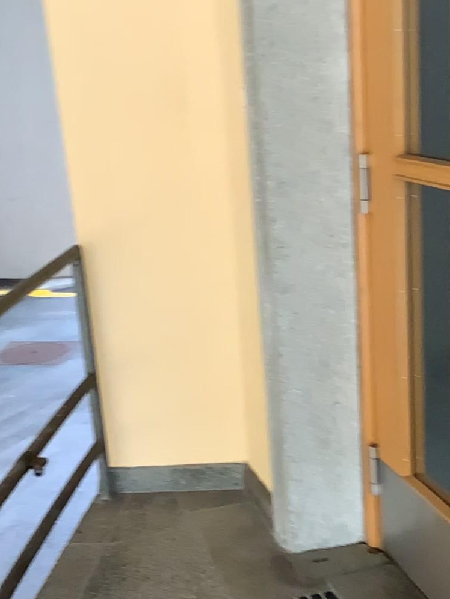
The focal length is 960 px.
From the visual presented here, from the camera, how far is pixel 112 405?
3.47m

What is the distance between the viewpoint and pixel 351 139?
2649mm

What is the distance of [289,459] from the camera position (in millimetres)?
2933

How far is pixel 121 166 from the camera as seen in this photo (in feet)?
10.6

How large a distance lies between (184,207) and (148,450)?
0.91 m

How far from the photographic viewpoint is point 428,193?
8.22ft

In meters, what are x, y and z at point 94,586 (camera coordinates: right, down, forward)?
(-0.40, 0.88, 2.90)

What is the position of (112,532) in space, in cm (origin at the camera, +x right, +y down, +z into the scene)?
(-39, 80, 325)

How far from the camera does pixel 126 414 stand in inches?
137

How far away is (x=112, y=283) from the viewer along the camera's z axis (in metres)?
3.33

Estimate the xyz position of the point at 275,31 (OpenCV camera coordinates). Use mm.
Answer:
(132, -700, 2571)

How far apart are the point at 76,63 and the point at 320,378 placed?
4.26ft

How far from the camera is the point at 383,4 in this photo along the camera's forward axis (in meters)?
2.44

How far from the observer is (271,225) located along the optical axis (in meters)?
2.78
